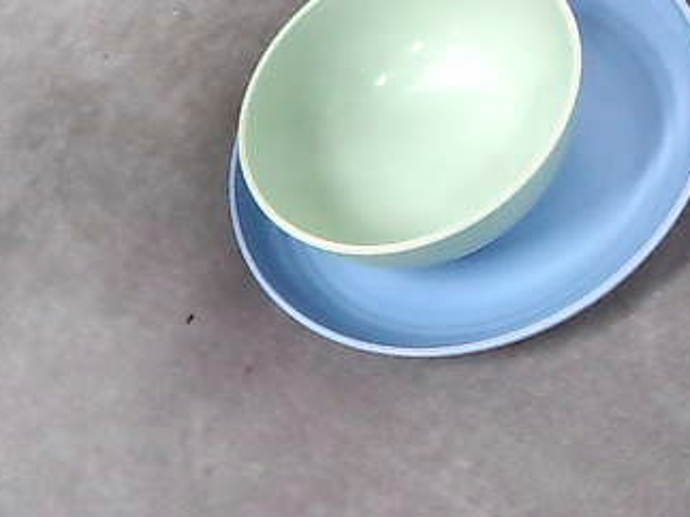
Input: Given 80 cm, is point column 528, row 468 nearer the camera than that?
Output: yep
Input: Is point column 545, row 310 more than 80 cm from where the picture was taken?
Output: nope
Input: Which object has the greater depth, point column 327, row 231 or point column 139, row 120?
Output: Point column 139, row 120 is further away.
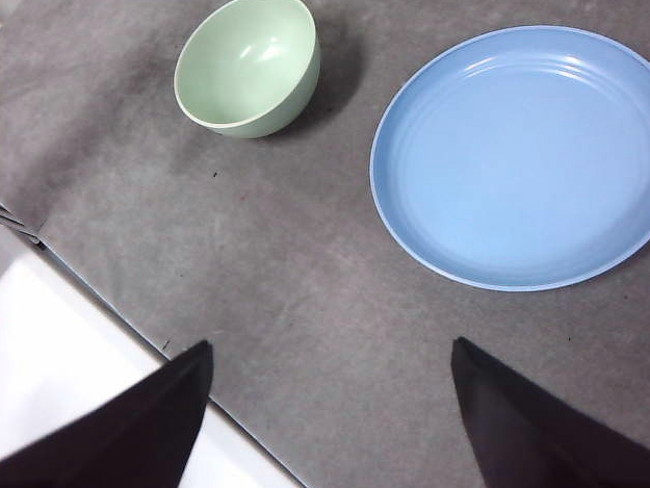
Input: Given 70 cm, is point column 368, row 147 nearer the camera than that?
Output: yep
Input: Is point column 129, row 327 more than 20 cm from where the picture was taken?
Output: yep
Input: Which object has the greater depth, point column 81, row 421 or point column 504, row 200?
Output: Point column 504, row 200 is further away.
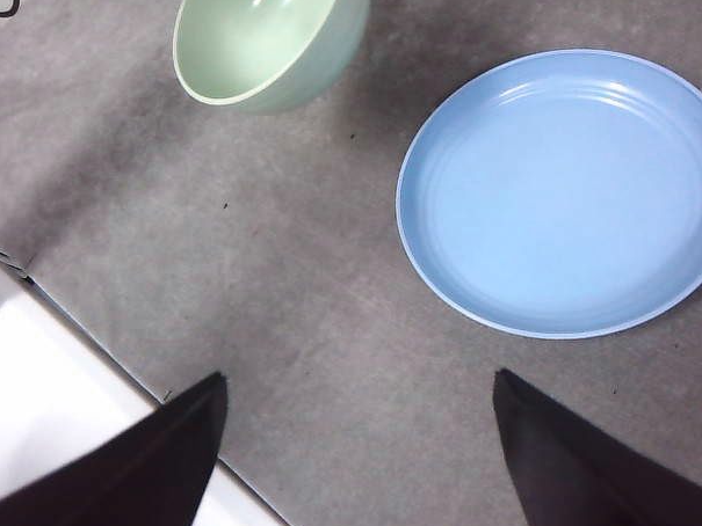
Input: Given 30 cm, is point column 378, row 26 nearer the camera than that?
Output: nope
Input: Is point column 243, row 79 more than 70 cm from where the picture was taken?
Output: nope
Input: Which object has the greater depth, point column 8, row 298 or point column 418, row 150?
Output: Point column 8, row 298 is further away.
